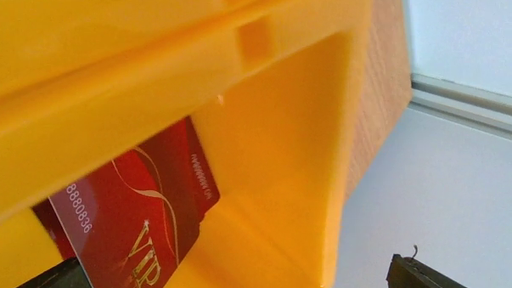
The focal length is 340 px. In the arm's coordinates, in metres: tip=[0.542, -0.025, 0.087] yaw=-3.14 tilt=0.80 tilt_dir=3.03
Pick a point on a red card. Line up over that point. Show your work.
Red card: pixel (130, 217)
Where the gripper would land: (166, 214)
Gap right in the picture ~ -0.014 m
Gap up in the picture ~ 0.009 m
Picture right, in the arm's axes = (cos(yaw), sin(yaw)) = (cos(-3.14), sin(-3.14)) = (-1.000, -0.002)
Picture up, in the arm's axes = (-sin(yaw), cos(yaw)) = (0.002, -1.000)
Move = gap right * picture right + gap up * picture up = -0.014 * (-1.000, -0.002) + 0.009 * (0.002, -1.000) = (0.014, -0.009) m
Goal = tip + move = (0.542, -0.025) + (0.014, -0.009) = (0.556, -0.034) m
Distance to move = sqrt(0.014**2 + (-0.009)**2) = 0.017 m
Lined up before moving (within 0.02 m)? 0.017 < 0.02, so yes
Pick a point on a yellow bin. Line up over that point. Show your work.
Yellow bin: pixel (96, 49)
Where the gripper would land: (166, 214)
Gap right in the picture ~ -0.031 m
Gap up in the picture ~ 0.069 m
Picture right, in the arm's axes = (cos(yaw), sin(yaw)) = (cos(-3.14), sin(-3.14)) = (-1.000, -0.002)
Picture up, in the arm's axes = (-sin(yaw), cos(yaw)) = (0.002, -1.000)
Move = gap right * picture right + gap up * picture up = -0.031 * (-1.000, -0.002) + 0.069 * (0.002, -1.000) = (0.031, -0.069) m
Goal = tip + move = (0.542, -0.025) + (0.031, -0.069) = (0.573, -0.094) m
Distance to move = sqrt(0.031**2 + (-0.069)**2) = 0.076 m
Lined up before moving (within 0.02 m)? 0.076 >= 0.02, so no
